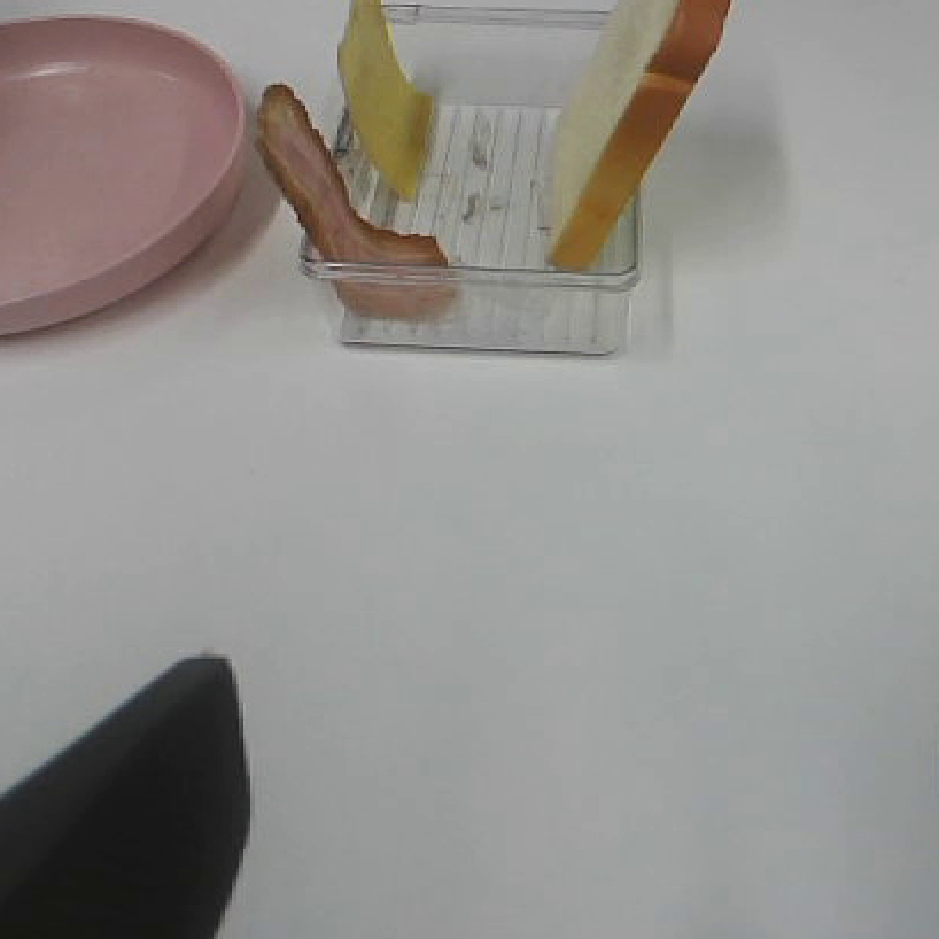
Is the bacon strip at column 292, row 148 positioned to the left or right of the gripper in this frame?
left
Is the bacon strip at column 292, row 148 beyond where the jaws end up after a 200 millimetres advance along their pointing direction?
yes
